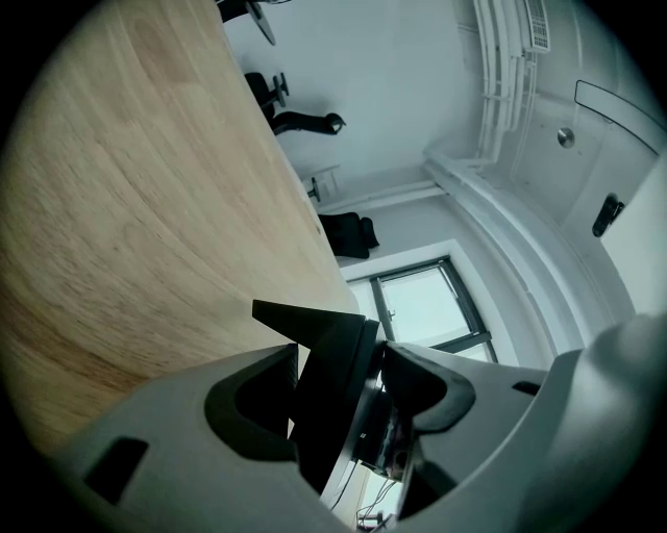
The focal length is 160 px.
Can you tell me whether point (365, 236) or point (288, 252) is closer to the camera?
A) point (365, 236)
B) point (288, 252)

B

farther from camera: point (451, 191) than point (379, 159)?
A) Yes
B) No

B

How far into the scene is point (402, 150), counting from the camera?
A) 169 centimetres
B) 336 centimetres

A

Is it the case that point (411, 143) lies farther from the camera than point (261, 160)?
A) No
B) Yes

B

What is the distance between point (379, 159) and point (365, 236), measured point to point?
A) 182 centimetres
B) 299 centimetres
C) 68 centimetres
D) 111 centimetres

D

